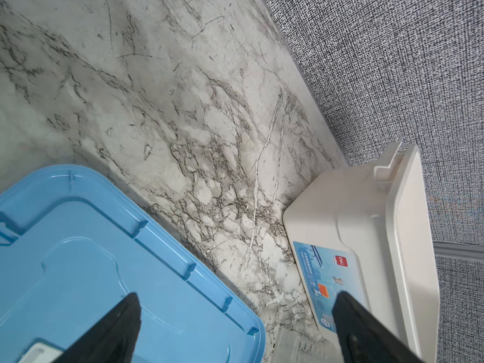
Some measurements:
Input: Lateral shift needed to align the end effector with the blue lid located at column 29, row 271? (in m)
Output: About 0.152 metres to the left, I think.
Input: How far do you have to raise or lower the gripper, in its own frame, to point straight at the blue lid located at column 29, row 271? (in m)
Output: Shift 0.036 metres down.
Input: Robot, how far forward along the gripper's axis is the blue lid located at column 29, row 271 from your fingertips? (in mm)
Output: The blue lid located at column 29, row 271 is 53 millimetres ahead.
